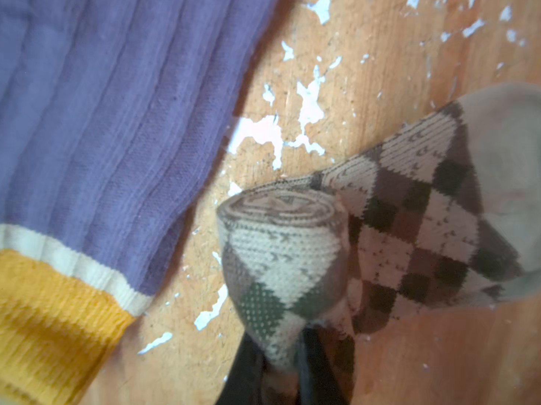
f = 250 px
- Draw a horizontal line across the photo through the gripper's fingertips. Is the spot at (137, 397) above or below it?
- Below.
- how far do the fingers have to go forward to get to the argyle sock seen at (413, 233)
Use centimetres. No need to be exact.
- 3 centimetres.
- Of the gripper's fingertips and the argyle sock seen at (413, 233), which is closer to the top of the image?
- The argyle sock seen at (413, 233).
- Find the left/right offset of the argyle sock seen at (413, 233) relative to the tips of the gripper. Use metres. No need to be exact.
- Right: 0.06 metres.
